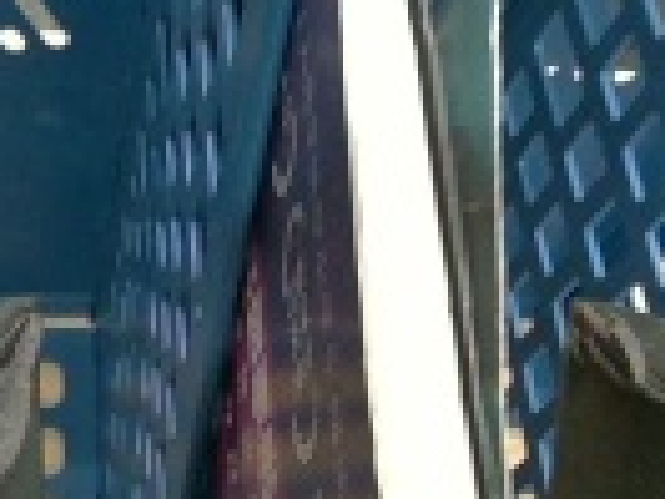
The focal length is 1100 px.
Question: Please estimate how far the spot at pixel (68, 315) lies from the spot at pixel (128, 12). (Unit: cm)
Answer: Close to 14.2cm.

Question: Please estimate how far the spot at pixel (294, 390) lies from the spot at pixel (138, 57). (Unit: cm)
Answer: Close to 15.8cm.

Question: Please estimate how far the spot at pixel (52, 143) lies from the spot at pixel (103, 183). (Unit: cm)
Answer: Close to 2.5cm.

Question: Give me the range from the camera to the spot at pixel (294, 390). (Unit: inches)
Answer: Maybe 4.7in.

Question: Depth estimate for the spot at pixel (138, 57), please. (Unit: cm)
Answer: Roughly 25.8cm.

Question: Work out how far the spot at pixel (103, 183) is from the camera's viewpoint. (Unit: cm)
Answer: Close to 30.9cm.

